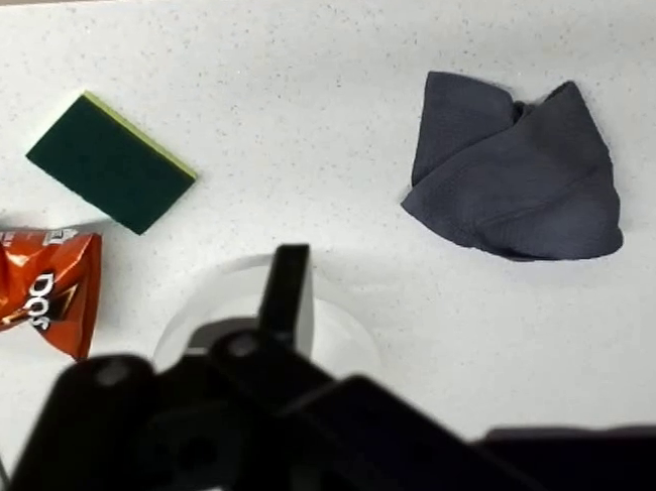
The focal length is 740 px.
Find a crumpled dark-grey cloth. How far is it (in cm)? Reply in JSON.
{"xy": [517, 186], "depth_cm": 62.0}
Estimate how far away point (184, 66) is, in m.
0.567
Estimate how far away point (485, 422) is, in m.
0.813
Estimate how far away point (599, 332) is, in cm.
77.0
